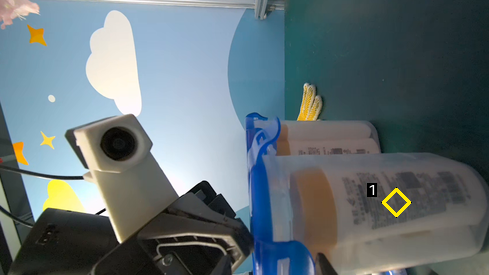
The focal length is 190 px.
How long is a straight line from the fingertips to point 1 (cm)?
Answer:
8.0 cm from the fingertips.
